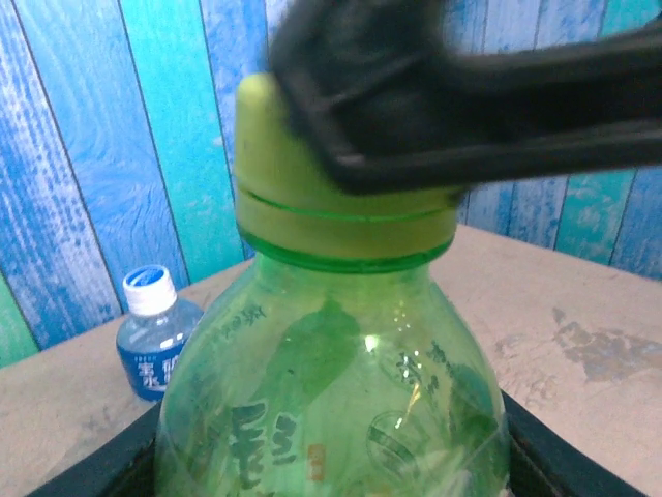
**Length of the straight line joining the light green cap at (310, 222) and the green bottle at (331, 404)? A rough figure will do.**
3 cm

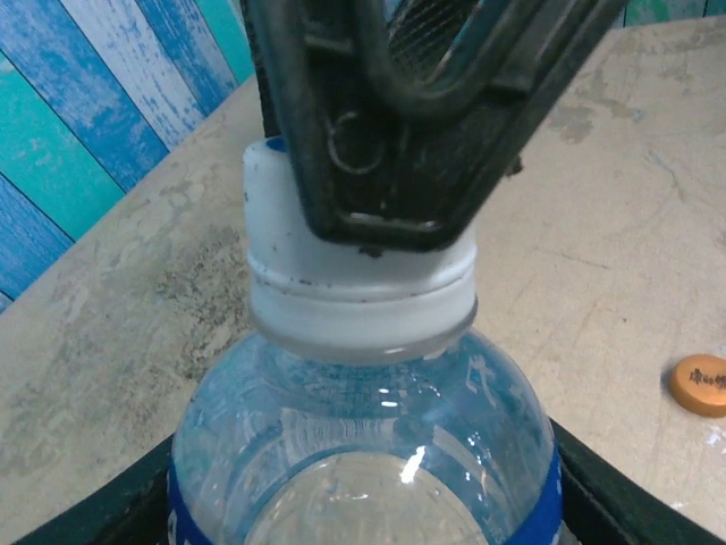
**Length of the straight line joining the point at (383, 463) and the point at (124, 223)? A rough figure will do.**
57 cm

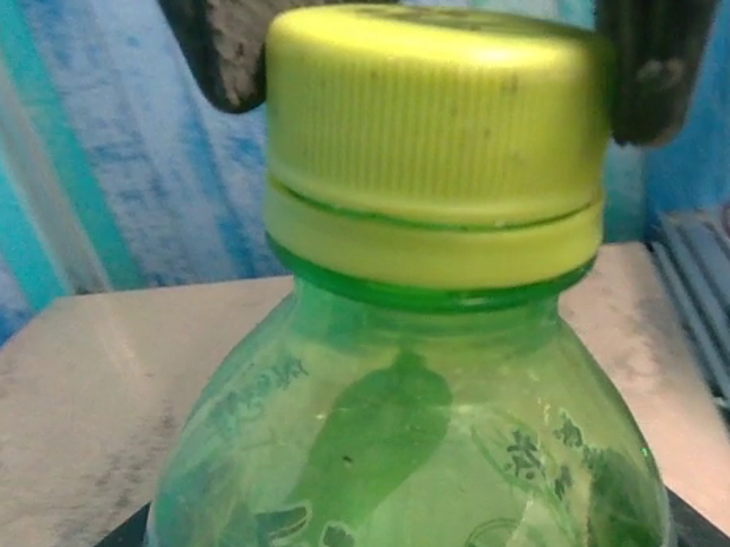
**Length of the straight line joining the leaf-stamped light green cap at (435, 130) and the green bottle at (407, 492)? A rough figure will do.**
3 cm

